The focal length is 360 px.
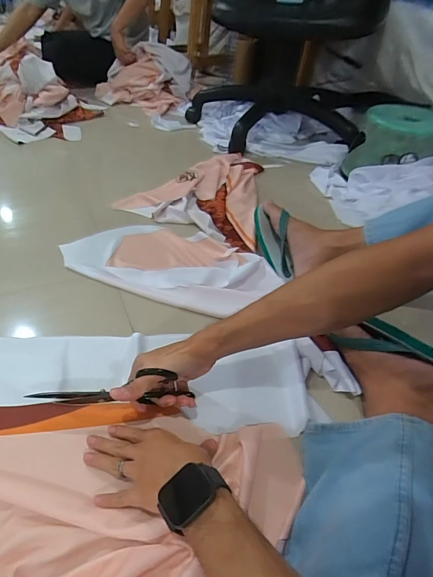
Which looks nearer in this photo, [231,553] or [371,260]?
[231,553]

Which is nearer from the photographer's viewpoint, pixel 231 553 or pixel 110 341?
pixel 231 553

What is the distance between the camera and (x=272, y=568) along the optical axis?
275mm

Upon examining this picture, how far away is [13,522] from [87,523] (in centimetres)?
8.5

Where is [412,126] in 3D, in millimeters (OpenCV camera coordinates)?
(512, -434, 1069)

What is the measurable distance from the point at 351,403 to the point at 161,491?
346 millimetres

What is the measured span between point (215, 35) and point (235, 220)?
1.694 meters

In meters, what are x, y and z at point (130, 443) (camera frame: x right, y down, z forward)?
(-0.111, 0.194, 0.442)

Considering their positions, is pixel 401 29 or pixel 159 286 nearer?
pixel 159 286

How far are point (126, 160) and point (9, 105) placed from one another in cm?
46.8

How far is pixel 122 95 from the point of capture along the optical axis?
154.5cm

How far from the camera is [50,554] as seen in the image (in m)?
0.355

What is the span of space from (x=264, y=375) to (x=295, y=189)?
663mm

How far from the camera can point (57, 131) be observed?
1.224 m

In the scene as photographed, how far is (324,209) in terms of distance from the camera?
40.38 inches

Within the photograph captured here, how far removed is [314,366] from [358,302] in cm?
20.8

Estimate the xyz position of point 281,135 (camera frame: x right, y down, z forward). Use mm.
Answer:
(222, -550, 1367)

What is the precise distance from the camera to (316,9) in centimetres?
102.5

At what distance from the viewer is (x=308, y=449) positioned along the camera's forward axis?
0.498m

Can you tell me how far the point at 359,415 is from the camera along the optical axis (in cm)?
56.4

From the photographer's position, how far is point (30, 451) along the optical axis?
43.5cm

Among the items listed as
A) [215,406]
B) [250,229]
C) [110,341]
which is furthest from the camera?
[250,229]

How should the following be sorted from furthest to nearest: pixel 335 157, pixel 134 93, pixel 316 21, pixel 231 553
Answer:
pixel 134 93
pixel 335 157
pixel 316 21
pixel 231 553
